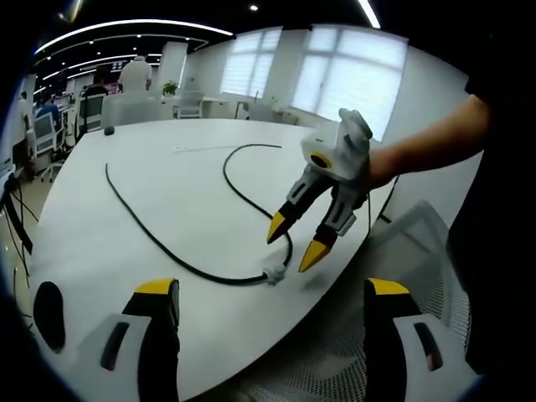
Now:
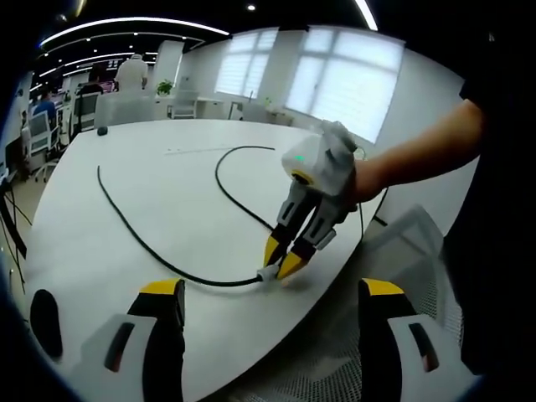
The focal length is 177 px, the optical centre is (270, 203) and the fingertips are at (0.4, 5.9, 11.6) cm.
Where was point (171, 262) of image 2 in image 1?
[179, 256]
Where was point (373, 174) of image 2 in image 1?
[386, 161]
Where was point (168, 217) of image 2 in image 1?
[177, 212]
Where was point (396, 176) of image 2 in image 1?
[407, 164]
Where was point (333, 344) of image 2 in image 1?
[338, 341]
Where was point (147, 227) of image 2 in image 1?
[157, 223]
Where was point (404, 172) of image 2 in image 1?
[414, 161]
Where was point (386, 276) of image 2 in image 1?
[392, 275]
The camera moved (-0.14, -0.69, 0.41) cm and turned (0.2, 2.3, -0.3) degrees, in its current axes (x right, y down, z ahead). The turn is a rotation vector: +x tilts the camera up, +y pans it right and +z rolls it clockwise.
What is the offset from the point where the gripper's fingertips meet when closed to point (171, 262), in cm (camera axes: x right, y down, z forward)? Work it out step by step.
Match in image 1: (179, 256)
Lens distortion: too large to triangulate
Estimated depth ≈ 22.0 cm
Right of the camera ≈ -14.6 cm
Down from the camera ≈ 8.7 cm
From the fingertips = (right, down, depth) - fingertips = (-14.6, 8.7, 22.0) - (0.4, 5.9, 11.6) = (-15.0, 2.8, 10.4) cm
Would closing now pinch that exact spot? no
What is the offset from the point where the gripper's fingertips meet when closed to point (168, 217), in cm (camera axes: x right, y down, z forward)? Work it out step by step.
Match in image 1: (177, 212)
Lens distortion: too large to triangulate
Estimated depth ≈ 29.2 cm
Right of the camera ≈ -19.1 cm
Down from the camera ≈ 2.6 cm
From the fingertips = (right, down, depth) - fingertips = (-19.1, 2.6, 29.2) - (0.4, 5.9, 11.6) = (-19.5, -3.3, 17.6) cm
Would closing now pinch that exact spot? no
